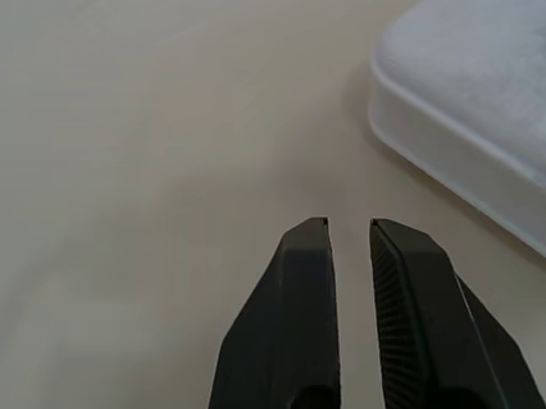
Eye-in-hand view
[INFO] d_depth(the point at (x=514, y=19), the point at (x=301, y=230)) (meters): 0.038
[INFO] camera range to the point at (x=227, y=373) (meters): 0.062
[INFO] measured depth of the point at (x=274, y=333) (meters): 0.064
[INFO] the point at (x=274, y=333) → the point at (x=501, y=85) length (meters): 0.085
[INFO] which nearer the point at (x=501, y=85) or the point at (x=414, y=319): point at (x=414, y=319)
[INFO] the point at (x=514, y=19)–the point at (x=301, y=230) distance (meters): 0.086
